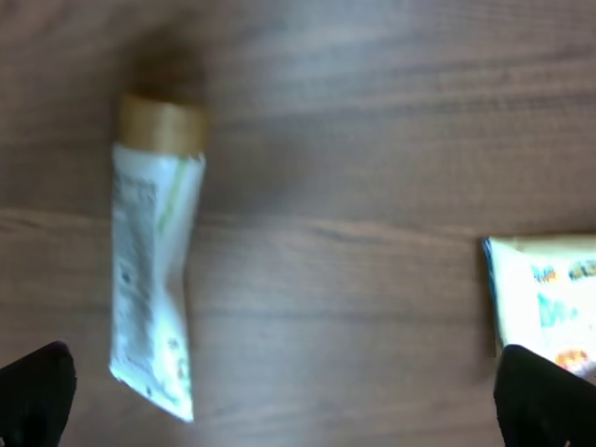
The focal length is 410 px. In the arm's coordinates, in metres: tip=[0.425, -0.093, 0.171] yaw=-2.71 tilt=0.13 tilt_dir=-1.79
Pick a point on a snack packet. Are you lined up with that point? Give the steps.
Snack packet: at (581, 286)
Spot straight below the gripper: (254, 182)
Offset right in the picture: about 0.228 m
Offset up in the picture: about -0.071 m
Picture right, in the arm's axes = (cos(yaw), sin(yaw)) = (cos(-2.71), sin(-2.71)) = (-0.908, -0.418)
Picture up, in the arm's axes = (-sin(yaw), cos(yaw)) = (0.418, -0.908)
Move = offset right * picture right + offset up * picture up = 0.228 * (-0.908, -0.418) + (-0.071) * (0.418, -0.908) = (-0.237, -0.031) m
Goal = tip + move = (0.425, -0.093) + (-0.237, -0.031) = (0.188, -0.124) m
Distance to move = sqrt((-0.237)^2 + (-0.031)^2) = 0.239 m
Lined up (within 0.02 m)? 0.239 >= 0.02, so no
